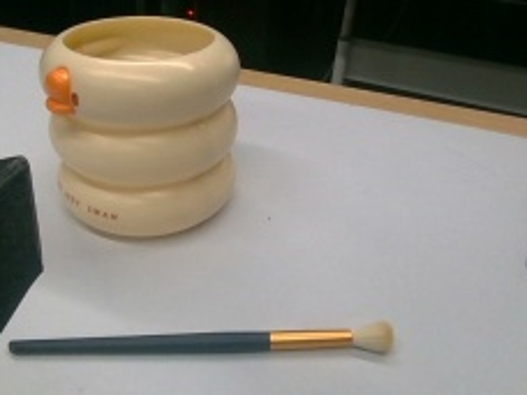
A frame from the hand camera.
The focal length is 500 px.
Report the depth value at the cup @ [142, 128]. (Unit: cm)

23.4

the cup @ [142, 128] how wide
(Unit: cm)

9.6

